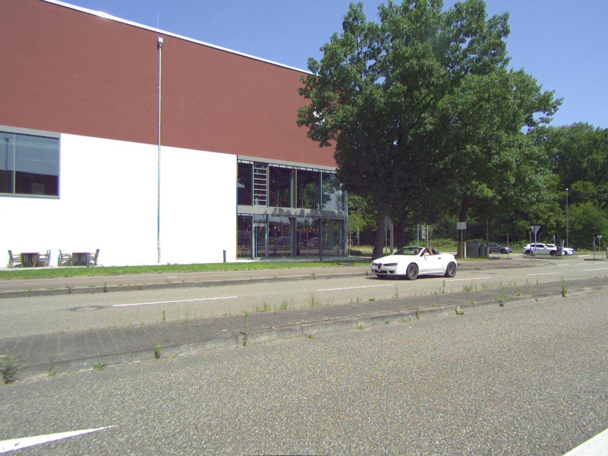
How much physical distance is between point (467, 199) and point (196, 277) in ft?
115

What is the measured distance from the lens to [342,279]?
14.2 metres

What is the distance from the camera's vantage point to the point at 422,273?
625 inches

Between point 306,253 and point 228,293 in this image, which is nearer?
point 228,293

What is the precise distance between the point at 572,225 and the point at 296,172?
5837cm

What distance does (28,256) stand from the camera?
1929 cm

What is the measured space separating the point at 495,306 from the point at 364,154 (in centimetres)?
1538

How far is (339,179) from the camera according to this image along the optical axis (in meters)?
25.1

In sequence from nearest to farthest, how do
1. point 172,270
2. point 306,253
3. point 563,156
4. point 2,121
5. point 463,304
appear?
point 463,304, point 172,270, point 2,121, point 306,253, point 563,156

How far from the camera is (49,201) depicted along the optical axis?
797 inches

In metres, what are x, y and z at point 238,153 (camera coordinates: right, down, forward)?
(-4.71, -5.09, 26.48)

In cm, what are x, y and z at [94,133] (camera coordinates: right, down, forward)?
(-1235, -534, 2157)

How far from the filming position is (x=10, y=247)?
19266mm

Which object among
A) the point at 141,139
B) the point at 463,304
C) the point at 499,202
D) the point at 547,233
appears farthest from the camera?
the point at 547,233

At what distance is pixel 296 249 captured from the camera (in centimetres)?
3524

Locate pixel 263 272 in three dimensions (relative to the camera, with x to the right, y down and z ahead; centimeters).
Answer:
(-167, 177, 1541)

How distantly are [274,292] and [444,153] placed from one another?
17.0 meters

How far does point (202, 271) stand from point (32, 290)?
5982mm

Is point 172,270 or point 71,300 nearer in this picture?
point 71,300

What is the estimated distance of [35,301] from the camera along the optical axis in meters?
8.90

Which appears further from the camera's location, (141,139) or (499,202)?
(499,202)

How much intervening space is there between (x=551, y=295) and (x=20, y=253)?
77.1 ft

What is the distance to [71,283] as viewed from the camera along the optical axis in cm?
1152
